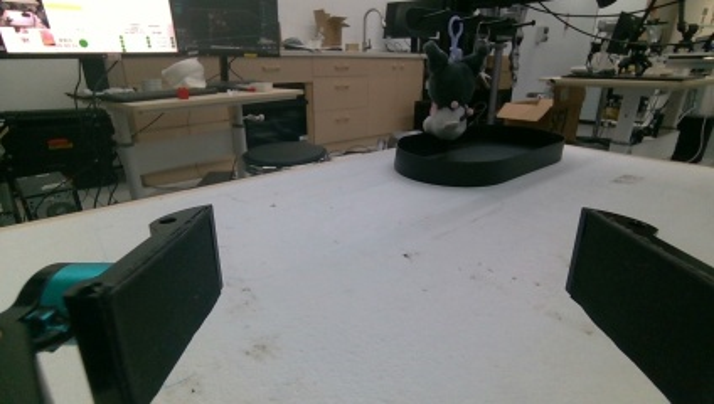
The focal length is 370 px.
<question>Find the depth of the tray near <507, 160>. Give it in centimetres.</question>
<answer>Maybe 42.4 cm.</answer>
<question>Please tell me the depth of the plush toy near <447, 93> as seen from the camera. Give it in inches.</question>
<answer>About 20.2 in from the camera.</answer>
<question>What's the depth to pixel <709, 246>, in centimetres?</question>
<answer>It's 28.7 cm away.</answer>
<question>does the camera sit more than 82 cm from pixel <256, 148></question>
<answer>Yes</answer>
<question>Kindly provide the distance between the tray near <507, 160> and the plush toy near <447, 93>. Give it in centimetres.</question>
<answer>I get 14.7 cm.</answer>
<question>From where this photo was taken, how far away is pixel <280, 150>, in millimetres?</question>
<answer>It's 1409 mm away.</answer>
